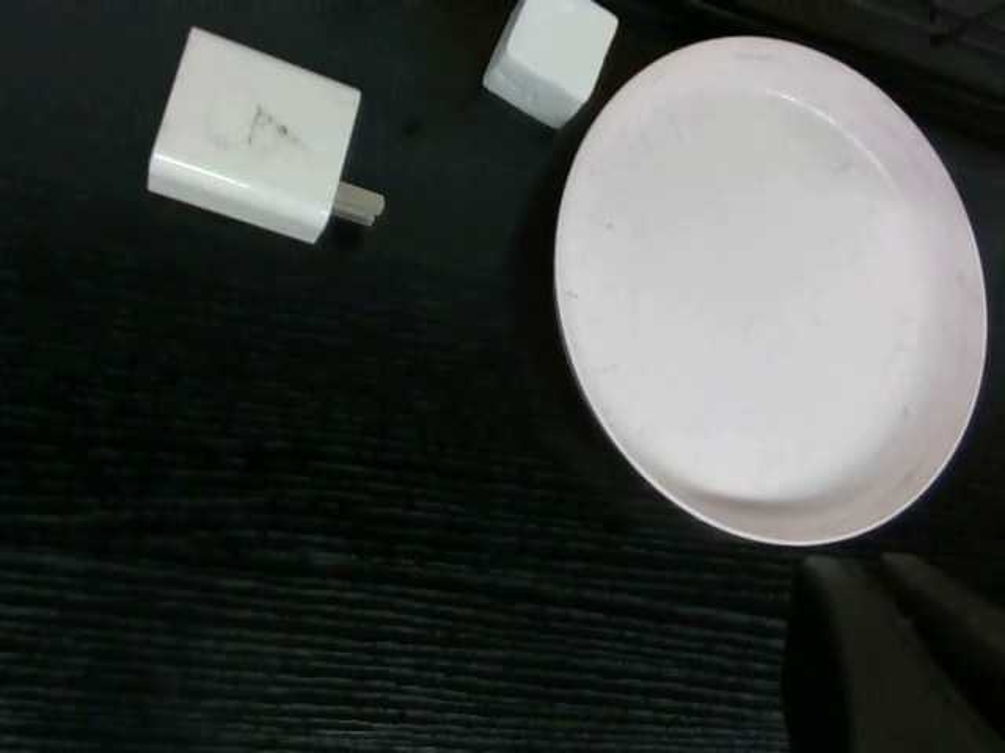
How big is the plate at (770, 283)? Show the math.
Physical span ~ 19.9 cm
Edge pixels: (771, 40), (771, 542)
Span in the image = 542 - 40 = 502 px
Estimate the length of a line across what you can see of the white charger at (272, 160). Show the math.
Physical span ~ 5.0 cm
Edge pixels: (252, 222), (303, 69)
Span in the image = sqrt((303 - 252)**2 + (222 - 69)**2) = 161 px
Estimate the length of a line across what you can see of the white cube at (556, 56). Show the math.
Physical span ~ 3.6 cm
Edge pixels: (504, 33), (597, 75)
Span in the image = sqrt((597 - 504)**2 + (75 - 33)**2) = 102 px
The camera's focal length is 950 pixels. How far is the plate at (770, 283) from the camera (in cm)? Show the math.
Depth = focal length * physical span / span in the image = 950 * 19.9 / 502 = 37.7 cm
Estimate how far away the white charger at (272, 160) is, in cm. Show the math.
Depth = focal length * physical span / span in the image = 950 * 5.0 / 161 = 29.5 cm
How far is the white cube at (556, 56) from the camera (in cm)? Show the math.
Depth = focal length * physical span / span in the image = 950 * 3.6 / 102 = 33.5 cm
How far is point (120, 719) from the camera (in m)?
0.27
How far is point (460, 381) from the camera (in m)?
0.33
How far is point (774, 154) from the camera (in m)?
0.39
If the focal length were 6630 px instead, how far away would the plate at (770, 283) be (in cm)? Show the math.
Depth = focal length * physical span / span in the image = 6630 * 19.9 / 502 = 262.8 cm
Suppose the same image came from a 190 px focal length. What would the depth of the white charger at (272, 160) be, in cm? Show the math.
Depth = focal length * physical span / span in the image = 190 * 5.0 / 161 = 5.9 cm
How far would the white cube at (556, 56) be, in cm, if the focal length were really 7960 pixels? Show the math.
Depth = focal length * physical span / span in the image = 7960 * 3.6 / 102 = 280.9 cm
